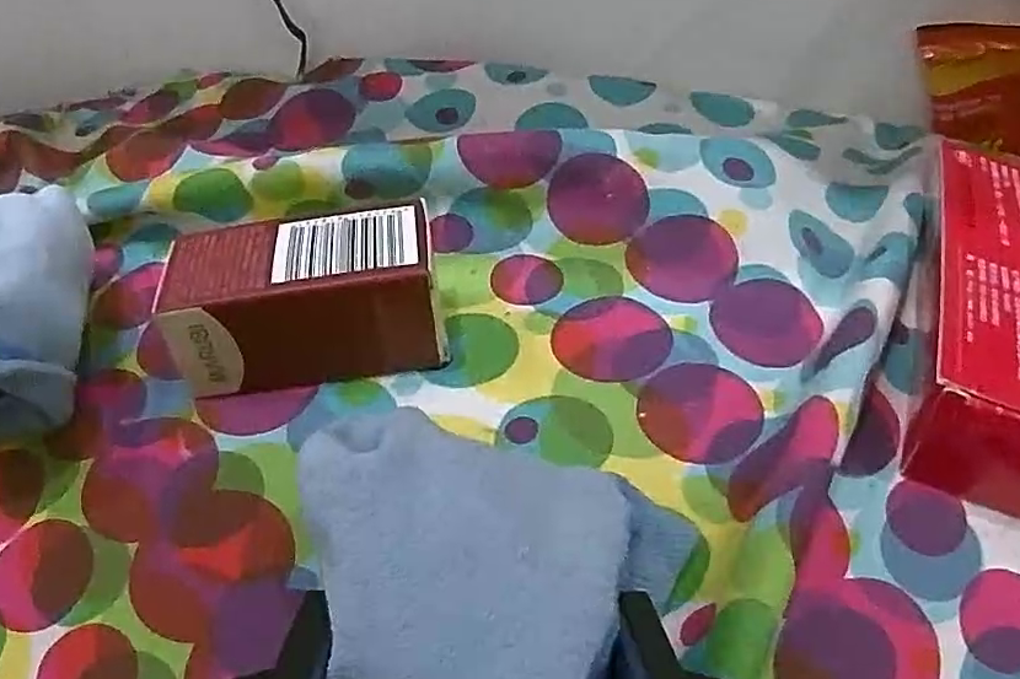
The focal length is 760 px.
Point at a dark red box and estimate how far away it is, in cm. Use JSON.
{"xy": [310, 301], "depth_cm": 15.5}
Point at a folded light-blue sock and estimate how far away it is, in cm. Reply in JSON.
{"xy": [476, 571], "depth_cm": 9.6}
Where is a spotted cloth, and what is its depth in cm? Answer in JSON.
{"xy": [720, 275], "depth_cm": 18.6}
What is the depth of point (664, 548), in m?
0.124
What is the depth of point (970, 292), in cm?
13.9
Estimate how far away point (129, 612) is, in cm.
13.7
